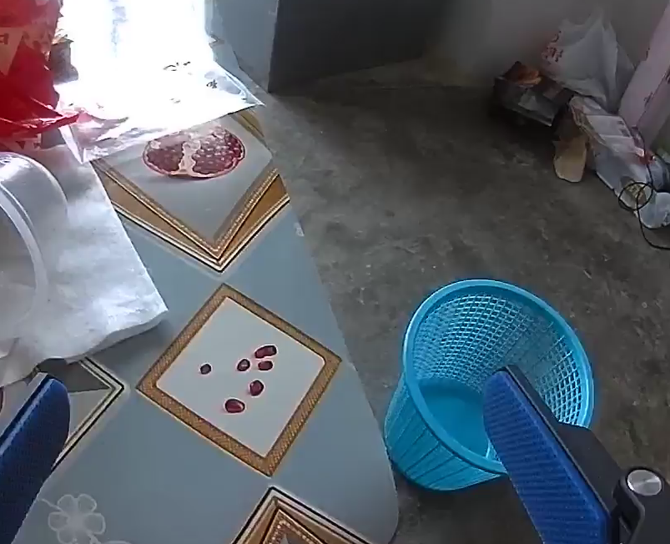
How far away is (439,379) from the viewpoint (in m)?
0.769

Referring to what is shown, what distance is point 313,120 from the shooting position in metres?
1.138

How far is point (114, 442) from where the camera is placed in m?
0.186

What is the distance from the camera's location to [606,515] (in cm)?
6.4

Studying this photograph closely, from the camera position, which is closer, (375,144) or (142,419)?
(142,419)

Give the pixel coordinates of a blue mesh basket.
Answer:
[449,410]

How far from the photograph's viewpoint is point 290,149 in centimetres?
106.0

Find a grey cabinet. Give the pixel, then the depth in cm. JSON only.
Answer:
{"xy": [329, 2], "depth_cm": 106.8}

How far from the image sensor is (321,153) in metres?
1.069

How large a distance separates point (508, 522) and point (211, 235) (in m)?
0.648

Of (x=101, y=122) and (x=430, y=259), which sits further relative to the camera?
(x=430, y=259)

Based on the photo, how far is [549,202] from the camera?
44.59 inches

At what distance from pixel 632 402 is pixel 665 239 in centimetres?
54.8

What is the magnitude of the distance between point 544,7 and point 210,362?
4.769 feet

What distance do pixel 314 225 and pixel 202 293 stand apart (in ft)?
2.324

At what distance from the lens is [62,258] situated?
22.9 centimetres

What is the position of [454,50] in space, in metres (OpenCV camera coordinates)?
(0.370, -0.648, 1.405)

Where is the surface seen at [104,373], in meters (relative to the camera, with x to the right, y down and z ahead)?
(-0.098, 0.045, 0.204)

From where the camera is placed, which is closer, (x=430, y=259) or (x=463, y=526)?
(x=463, y=526)
